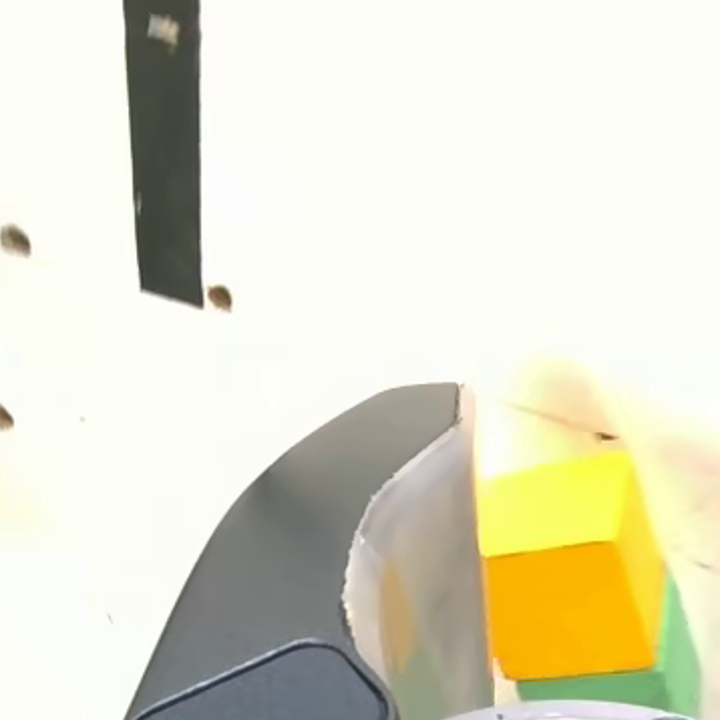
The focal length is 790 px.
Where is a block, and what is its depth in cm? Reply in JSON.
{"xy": [564, 525], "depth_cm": 18.7}
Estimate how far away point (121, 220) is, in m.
0.212
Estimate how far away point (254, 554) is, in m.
0.086
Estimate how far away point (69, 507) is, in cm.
27.7
